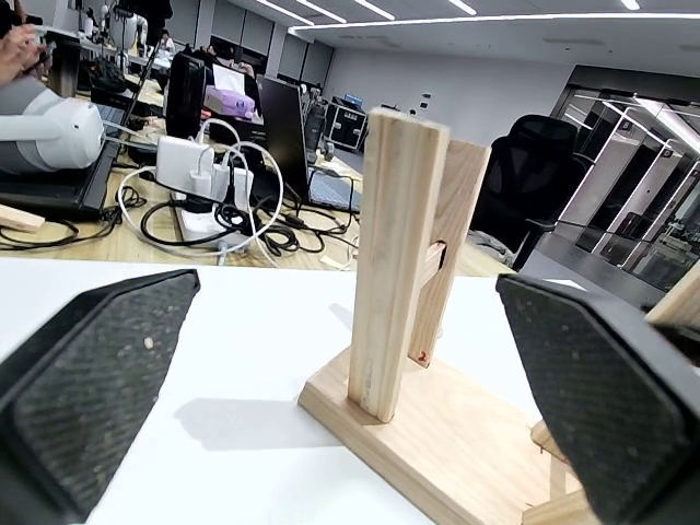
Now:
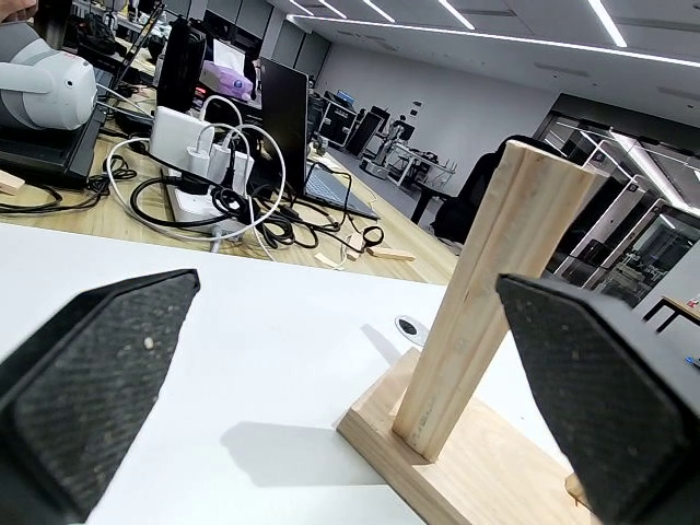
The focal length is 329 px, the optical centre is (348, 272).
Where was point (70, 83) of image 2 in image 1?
[76, 126]
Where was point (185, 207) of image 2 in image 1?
[191, 226]
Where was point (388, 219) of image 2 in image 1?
hidden
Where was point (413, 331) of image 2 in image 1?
hidden
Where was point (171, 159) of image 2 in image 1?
[176, 183]
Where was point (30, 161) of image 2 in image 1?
[47, 200]
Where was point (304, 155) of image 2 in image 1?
[306, 164]
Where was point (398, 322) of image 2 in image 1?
hidden
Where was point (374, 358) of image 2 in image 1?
hidden
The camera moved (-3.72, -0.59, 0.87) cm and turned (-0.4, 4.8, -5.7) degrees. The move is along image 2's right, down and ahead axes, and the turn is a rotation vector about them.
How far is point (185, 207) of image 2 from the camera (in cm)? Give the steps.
Same point in image 1: (191, 226)
Lens distortion: small
Without the rotation = (191, 226) rotated by (0.4, -4.8, 5.7) degrees = (161, 204)
Disparity in x = 161 - 185 = -24 px
Pixels from centre = 161 - 348 = -187 px
Depth = (focal length * move right - pixels from centre * move ahead) / disparity = (329 * (-3.72) - (-187) * 0.87) / (-24) = (-1223.88 - (-162.69)) / (-24) = -1061.19 / (-24) = 44.2 cm
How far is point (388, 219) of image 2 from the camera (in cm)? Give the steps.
Same point in image 1: hidden, so can't triangulate
Depth ≈ 102.5 cm
